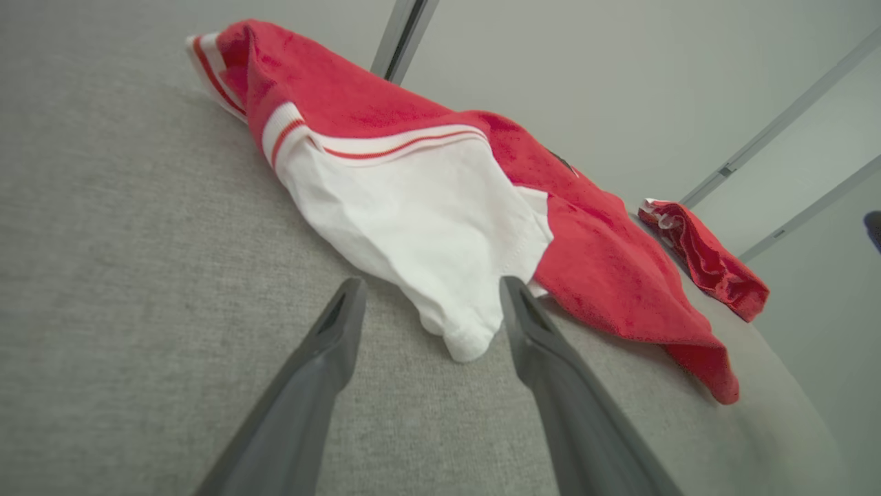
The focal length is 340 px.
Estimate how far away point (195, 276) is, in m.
0.114
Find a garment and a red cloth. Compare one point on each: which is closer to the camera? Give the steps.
Garment: pixel (616, 298), depth: about 20.5 cm
Red cloth: pixel (723, 276), depth: about 39.5 cm
Depths: 20.5 < 39.5
Closer: garment
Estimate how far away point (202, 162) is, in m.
0.146
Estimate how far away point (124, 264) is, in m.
0.105
